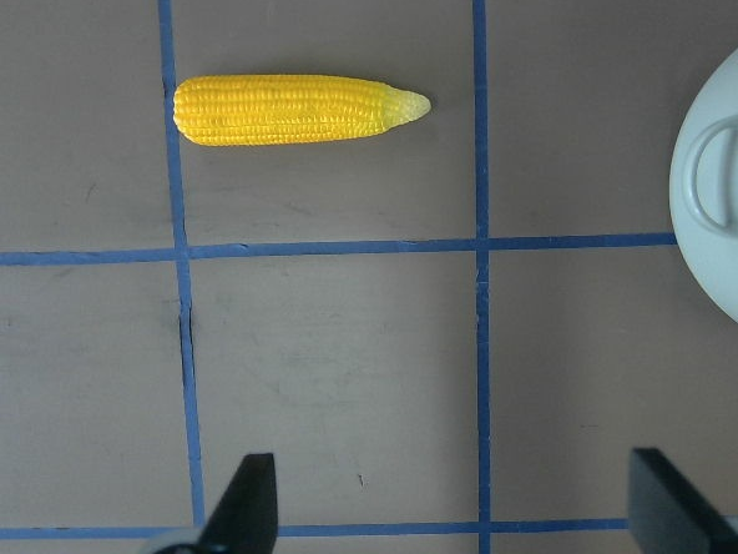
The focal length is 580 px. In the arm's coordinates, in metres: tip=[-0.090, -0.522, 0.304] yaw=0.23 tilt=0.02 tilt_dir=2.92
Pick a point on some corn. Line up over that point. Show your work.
Corn: pixel (220, 110)
Going straight down, the gripper lands at: (425, 291)
Error right in the picture ≈ -0.145 m
Error up in the picture ≈ 0.138 m
Picture right, in the arm's axes = (cos(yaw), sin(yaw)) = (cos(0.23), sin(0.23)) = (0.974, 0.228)
Picture up, in the arm's axes = (-sin(yaw), cos(yaw)) = (-0.228, 0.974)
Move = error right × picture right + error up × picture up = -0.145 × (0.974, 0.228) + 0.138 × (-0.228, 0.974) = (-0.173, 0.101) m
Goal = tip + move = (-0.090, -0.522) + (-0.173, 0.101) = (-0.263, -0.421) m
Distance to move = √((-0.173)² + 0.101²) = 0.200 m
Lined up already (within 0.02 m)? 0.200 ≥ 0.02, so no
